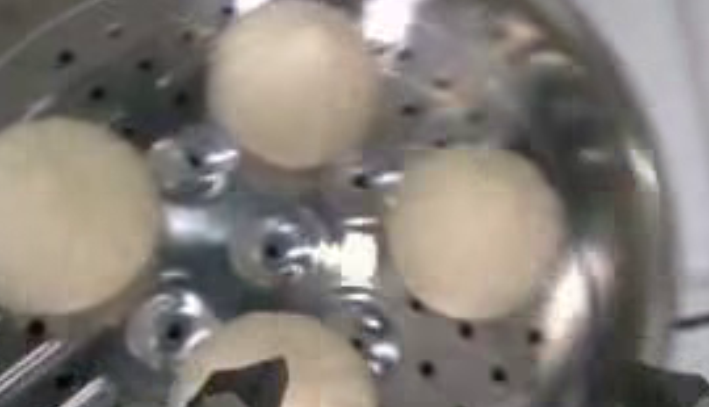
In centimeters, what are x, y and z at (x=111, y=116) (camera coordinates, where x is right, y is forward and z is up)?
(-10.1, 37.2, 3.7)

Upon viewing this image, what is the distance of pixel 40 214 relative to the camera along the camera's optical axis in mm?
305

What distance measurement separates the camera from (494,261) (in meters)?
0.34

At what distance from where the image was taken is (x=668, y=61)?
24.54 inches

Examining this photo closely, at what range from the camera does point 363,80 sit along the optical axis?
14.15 inches

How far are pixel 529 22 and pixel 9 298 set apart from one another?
0.23m

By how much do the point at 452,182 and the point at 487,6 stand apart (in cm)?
8.5

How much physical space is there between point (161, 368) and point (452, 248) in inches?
4.71

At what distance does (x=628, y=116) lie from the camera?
32.6cm

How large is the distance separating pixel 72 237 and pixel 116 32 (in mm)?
119

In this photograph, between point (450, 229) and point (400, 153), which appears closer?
point (450, 229)

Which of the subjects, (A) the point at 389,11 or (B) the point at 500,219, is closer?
(B) the point at 500,219

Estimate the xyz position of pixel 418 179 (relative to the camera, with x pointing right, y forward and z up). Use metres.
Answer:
(0.027, 0.355, 0.010)

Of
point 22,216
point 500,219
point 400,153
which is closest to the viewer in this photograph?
point 22,216

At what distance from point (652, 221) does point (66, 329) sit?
0.721ft

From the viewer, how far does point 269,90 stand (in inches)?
13.83

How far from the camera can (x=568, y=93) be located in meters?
0.35

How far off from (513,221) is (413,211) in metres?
0.04

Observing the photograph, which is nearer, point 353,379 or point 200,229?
point 353,379

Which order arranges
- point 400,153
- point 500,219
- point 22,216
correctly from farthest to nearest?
point 400,153
point 500,219
point 22,216

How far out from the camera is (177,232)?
35.6 cm

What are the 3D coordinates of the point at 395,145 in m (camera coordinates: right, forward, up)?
(0.019, 0.389, 0.026)

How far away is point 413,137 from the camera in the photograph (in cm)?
39.3
